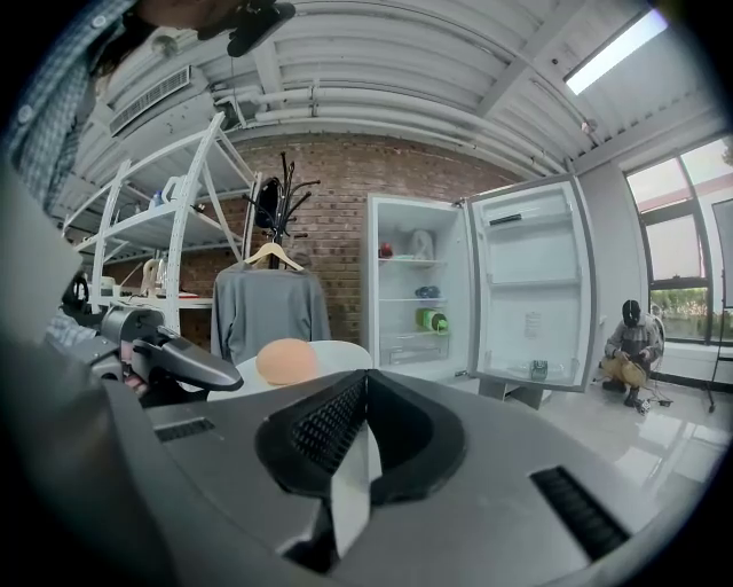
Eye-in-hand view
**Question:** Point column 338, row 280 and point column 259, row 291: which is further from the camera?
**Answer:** point column 338, row 280

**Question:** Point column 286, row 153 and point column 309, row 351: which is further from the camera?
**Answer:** point column 286, row 153

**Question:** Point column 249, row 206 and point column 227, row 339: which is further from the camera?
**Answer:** point column 249, row 206

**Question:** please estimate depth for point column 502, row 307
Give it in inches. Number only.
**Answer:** 23.2

